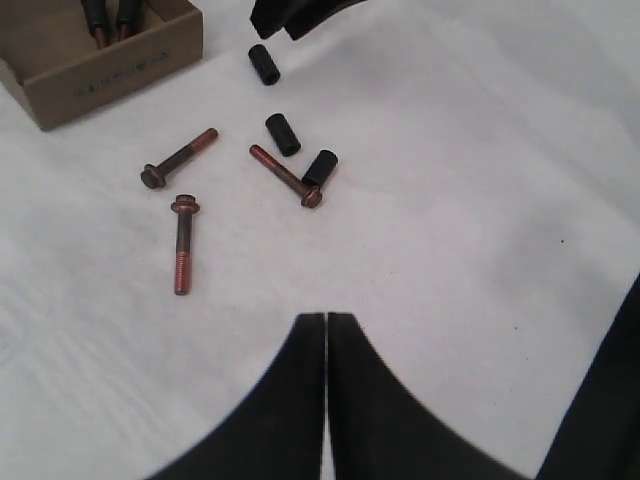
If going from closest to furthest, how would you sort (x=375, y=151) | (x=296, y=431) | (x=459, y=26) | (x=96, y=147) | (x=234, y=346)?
(x=296, y=431) → (x=234, y=346) → (x=96, y=147) → (x=375, y=151) → (x=459, y=26)

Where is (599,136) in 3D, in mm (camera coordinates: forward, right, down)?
(519, 290, -86)

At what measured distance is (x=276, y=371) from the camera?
88 mm

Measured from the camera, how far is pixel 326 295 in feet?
1.233

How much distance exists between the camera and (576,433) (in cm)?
36.6

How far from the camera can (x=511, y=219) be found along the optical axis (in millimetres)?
445

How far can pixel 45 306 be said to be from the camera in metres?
0.332

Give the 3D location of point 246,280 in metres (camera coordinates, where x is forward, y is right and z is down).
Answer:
(0.368, -0.055, 0.046)

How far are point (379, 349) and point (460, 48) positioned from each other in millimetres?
347

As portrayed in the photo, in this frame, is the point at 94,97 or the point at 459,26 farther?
the point at 459,26

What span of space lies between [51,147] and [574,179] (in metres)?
0.465

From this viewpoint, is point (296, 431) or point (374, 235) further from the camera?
point (374, 235)

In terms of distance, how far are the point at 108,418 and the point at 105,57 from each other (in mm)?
256

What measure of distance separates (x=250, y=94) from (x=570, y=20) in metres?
0.415

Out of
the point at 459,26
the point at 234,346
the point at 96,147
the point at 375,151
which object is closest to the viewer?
the point at 234,346

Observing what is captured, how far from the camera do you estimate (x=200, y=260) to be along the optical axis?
0.368 metres

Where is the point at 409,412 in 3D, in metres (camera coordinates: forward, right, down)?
(0.075, 0.013, 0.029)

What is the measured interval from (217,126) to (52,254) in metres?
0.164

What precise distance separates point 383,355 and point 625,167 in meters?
0.335

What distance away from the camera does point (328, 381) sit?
0.349 feet

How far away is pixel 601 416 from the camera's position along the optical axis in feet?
1.233

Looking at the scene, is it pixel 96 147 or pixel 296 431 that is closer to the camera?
pixel 296 431

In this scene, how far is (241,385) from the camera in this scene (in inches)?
13.14
